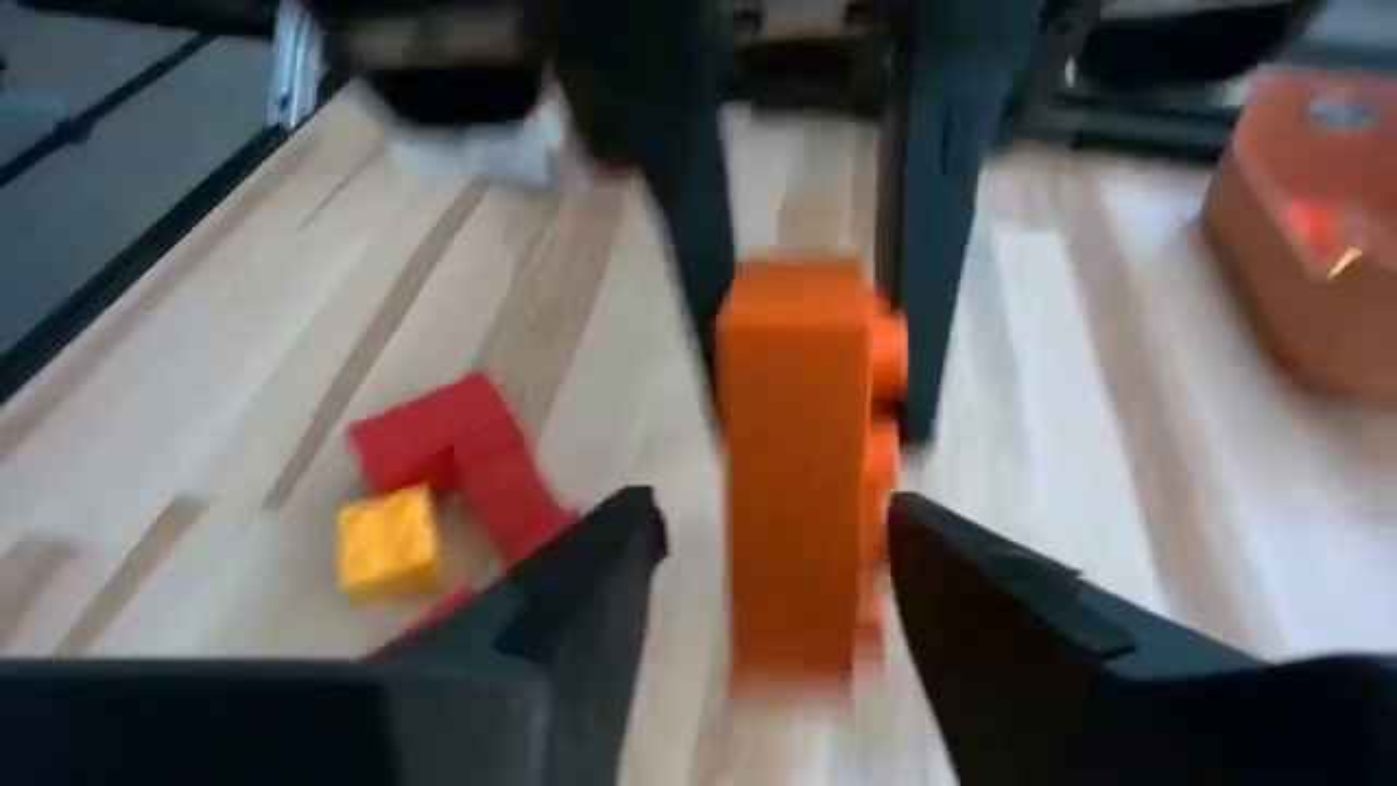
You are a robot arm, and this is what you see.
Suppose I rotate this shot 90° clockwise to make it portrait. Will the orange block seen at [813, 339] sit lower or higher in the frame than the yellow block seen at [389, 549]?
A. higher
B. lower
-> B. lower
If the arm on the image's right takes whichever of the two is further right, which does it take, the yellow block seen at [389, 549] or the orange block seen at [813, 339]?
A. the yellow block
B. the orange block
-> B. the orange block
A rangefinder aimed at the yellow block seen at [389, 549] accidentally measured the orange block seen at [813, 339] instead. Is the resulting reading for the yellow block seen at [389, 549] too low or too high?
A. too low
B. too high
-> A. too low
